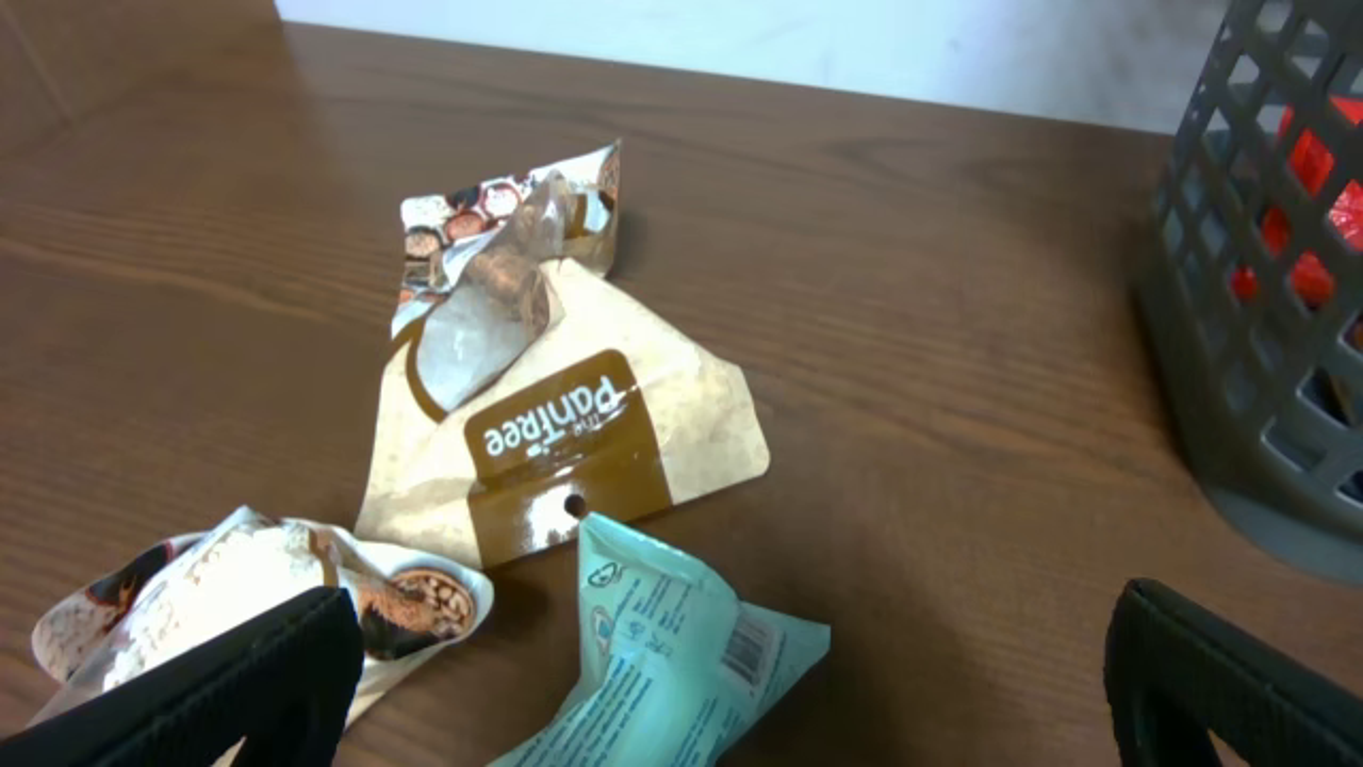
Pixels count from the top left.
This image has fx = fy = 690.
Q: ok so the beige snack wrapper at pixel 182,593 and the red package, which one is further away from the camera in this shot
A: the red package
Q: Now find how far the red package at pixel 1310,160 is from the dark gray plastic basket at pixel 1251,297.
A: 4.8 centimeters
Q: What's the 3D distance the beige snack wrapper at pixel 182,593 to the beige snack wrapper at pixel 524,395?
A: 12.1 centimeters
